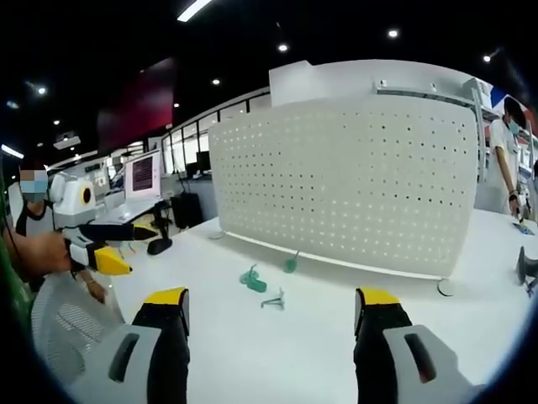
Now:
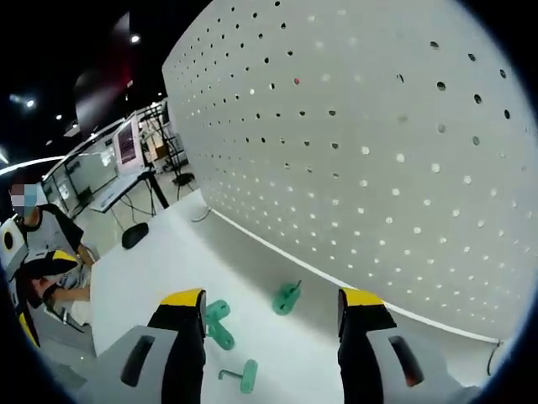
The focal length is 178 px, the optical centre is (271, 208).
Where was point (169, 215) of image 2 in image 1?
[187, 236]
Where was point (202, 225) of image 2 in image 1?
[220, 241]
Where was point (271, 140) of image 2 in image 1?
[283, 186]
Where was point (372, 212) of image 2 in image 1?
[325, 211]
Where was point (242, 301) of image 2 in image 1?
[264, 270]
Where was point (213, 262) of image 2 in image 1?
[237, 256]
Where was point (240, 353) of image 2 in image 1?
[270, 292]
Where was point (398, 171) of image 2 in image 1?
[332, 193]
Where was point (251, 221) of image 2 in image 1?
[263, 232]
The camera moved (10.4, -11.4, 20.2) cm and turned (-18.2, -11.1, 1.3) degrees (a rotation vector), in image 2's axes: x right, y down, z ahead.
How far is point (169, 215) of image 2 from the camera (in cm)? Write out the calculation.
Same point in image 1: (187, 236)
Lens distortion: too large to triangulate
Estimated depth ≈ 45.0 cm
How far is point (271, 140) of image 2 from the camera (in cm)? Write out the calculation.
Same point in image 1: (283, 186)
Lens distortion: small
With the camera's turn undone = (283, 186) rotated by (18.2, 11.1, -1.3) degrees = (321, 121)
Shift in x = 321 − 271 = 50 px
Pixels from centre = 321 − 271 = 50 px
Depth = (focal length × move right − pixels from centre × move ahead) / shift = (178 × 10.4 − 50 × 20.2) / 50 = (1851.2 − 1010) / 50 = 841.2 / 50 = 16.8 cm
